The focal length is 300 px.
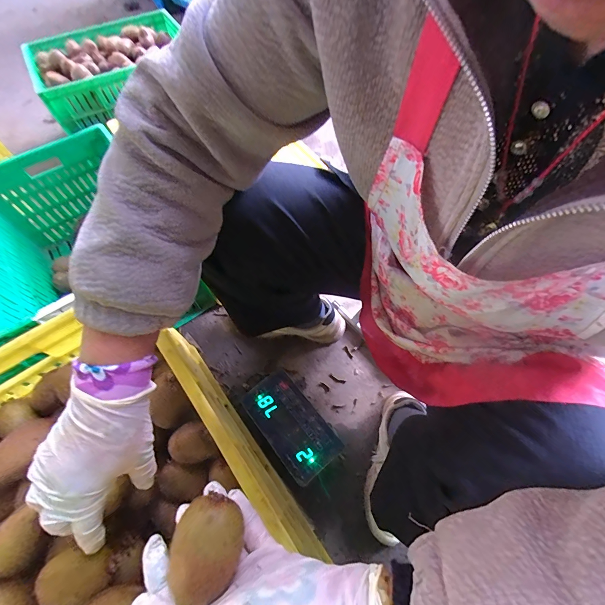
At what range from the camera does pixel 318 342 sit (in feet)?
2.388

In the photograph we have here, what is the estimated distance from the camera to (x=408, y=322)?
38.2 centimetres

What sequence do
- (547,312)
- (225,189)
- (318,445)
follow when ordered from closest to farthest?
(547,312) → (225,189) → (318,445)

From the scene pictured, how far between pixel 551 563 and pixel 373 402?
543 millimetres

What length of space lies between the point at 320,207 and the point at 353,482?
0.528 m

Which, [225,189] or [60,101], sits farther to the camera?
[60,101]

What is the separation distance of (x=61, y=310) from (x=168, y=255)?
42.1 centimetres

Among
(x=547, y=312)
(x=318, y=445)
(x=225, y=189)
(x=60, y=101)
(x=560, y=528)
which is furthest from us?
(x=60, y=101)

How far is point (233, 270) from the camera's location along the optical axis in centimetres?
36.3

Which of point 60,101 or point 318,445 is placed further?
point 60,101

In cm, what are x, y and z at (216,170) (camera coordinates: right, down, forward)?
(-7.2, -11.1, 25.6)

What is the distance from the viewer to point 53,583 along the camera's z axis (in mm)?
277

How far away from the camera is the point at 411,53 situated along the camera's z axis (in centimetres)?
17.5

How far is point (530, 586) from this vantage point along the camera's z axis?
0.438ft

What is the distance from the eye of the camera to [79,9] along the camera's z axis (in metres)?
1.678

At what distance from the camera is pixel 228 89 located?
21.0cm

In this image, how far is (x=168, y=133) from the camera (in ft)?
0.756

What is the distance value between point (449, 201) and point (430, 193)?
0.024m

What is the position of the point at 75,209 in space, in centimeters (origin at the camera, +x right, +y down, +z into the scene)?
(-65.1, -26.5, 87.3)

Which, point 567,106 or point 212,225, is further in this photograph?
point 212,225

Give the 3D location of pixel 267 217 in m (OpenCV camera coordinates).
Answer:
(-0.041, -0.100, 0.357)

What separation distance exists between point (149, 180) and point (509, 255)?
0.854 ft

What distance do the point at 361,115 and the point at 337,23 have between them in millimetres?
53
